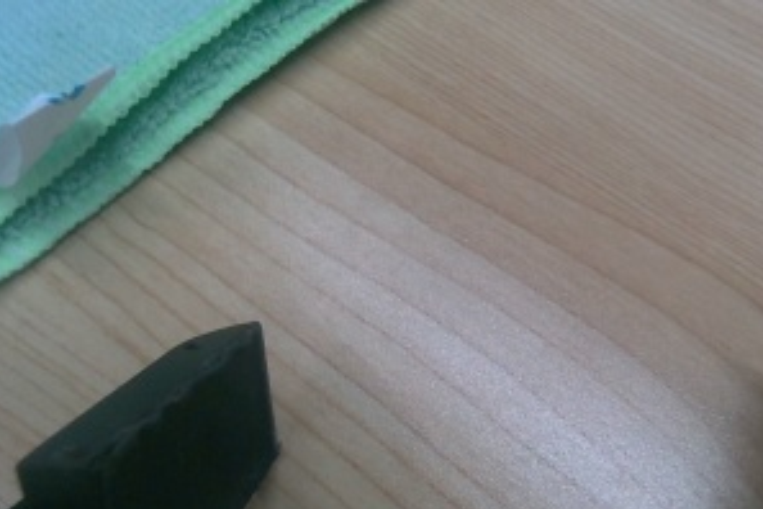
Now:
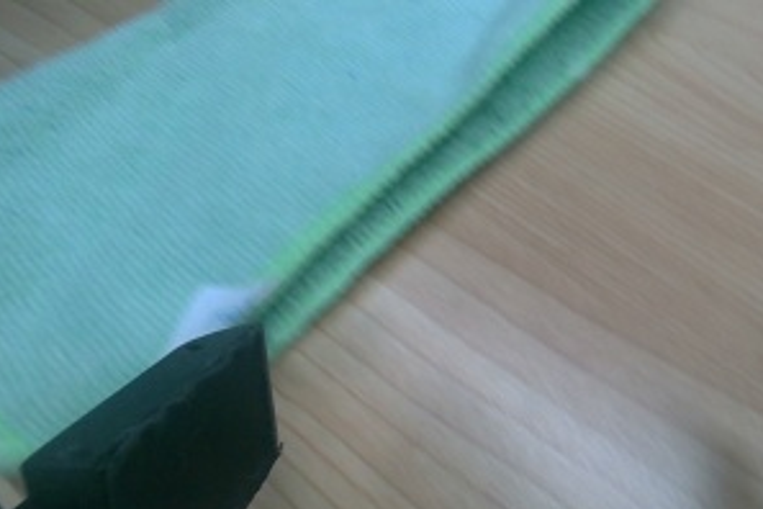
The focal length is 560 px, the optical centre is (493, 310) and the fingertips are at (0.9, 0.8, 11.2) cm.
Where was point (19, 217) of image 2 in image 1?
out of view
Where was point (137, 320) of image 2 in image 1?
out of view
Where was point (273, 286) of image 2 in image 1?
[123, 100]
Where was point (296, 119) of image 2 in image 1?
out of view
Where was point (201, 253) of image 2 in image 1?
[38, 64]
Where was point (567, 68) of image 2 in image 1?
out of view
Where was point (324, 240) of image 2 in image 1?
[188, 58]
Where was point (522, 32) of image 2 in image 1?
out of view
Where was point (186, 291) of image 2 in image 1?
[19, 103]
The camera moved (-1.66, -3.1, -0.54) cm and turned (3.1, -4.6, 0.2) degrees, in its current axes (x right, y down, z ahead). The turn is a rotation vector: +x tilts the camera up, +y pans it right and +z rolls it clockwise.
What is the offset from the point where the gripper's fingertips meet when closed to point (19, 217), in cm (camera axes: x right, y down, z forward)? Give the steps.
In image 1: out of view, so can't triangulate
Depth: about 14.1 cm
Right of the camera: about -12.1 cm
Down from the camera: about -2.4 cm
Offset = (right, down, depth) - fingertips = (-12.1, -2.4, 14.1) - (0.9, 0.8, 11.2) = (-13.0, -3.2, 2.9) cm
If I closed now, would that point be between the fingertips? no
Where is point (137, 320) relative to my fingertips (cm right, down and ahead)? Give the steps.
In image 1: out of view, so can't triangulate
Depth: about 12.5 cm
Right of the camera = (x - centre x) * depth / focal length = (137 - 493) * 12.5 / 560 = -7.9 cm
Down from the camera = (y - centre y) * depth / focal length = (320 - 310) * 12.5 / 560 = 0.2 cm
Offset = (right, down, depth) - fingertips = (-7.9, 0.2, 12.5) - (0.9, 0.8, 11.2) = (-8.8, -0.6, 1.3) cm
If I closed now, would that point be between the fingertips? no
